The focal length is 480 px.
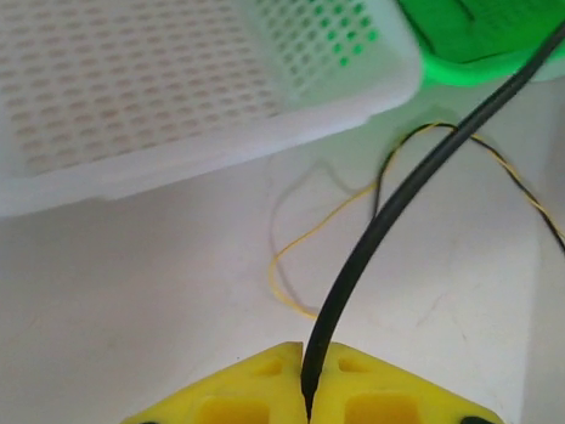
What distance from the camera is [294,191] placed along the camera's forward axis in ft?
1.13

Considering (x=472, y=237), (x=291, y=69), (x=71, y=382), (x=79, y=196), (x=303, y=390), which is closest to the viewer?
(x=303, y=390)

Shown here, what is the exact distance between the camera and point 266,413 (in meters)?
0.07

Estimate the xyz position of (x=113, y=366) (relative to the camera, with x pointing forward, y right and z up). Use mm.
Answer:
(266, -91, -83)

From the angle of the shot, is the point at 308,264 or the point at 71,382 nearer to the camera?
the point at 71,382

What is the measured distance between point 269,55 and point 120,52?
107 mm

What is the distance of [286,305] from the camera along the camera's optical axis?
0.31 metres

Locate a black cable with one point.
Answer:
[333, 295]

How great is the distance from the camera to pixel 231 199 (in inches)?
12.68

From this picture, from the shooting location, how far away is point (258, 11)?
0.36 meters

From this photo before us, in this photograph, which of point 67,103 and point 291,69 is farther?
point 291,69

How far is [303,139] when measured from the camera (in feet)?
0.77

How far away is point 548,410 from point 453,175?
0.20m

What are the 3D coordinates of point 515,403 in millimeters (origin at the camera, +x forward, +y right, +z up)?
(363, 179, -147)

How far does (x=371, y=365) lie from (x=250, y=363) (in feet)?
0.07

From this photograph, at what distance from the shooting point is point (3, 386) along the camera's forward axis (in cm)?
24.4

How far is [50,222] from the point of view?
27.5 cm

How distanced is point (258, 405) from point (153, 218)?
0.24 metres
